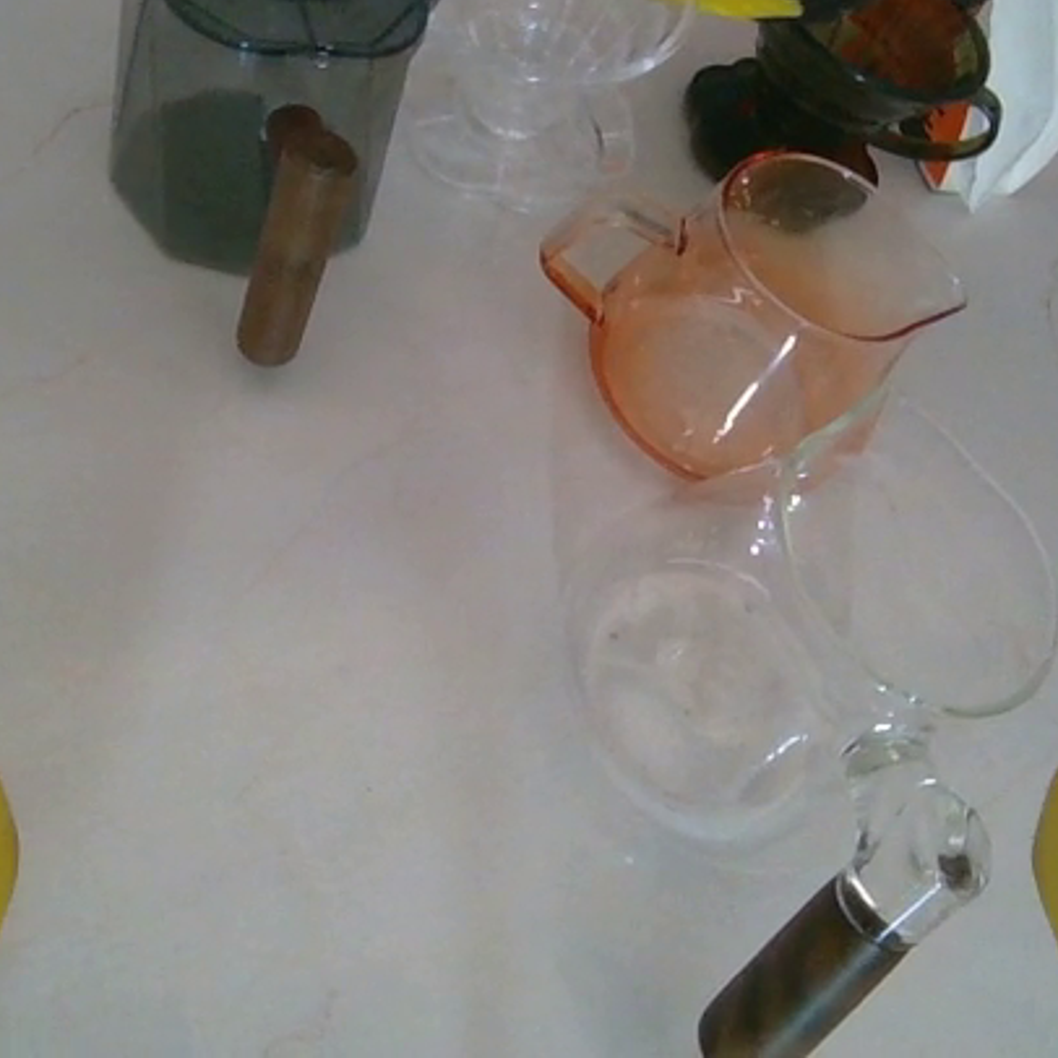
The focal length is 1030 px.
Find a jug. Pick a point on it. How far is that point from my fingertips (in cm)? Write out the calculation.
Where the fingertips would meet: pixel (526, 812), depth ~ 9.4 cm
Jug: pixel (754, 316), depth ~ 30.3 cm
Ahead = object depth - fingertip depth = 30.3 - 9.4 = 20.9 cm
Right of the fingertips ~ 7.1 cm
Down from the fingertips ~ -6.9 cm
Total distance = sqrt(ahead**2 + right**2 + down**2) = sqrt(20.9**2 + 7.1**2 + (-6.9)**2) = 23.1 cm
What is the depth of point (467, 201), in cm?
39.7
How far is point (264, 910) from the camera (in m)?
0.254
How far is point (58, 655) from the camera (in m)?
0.269
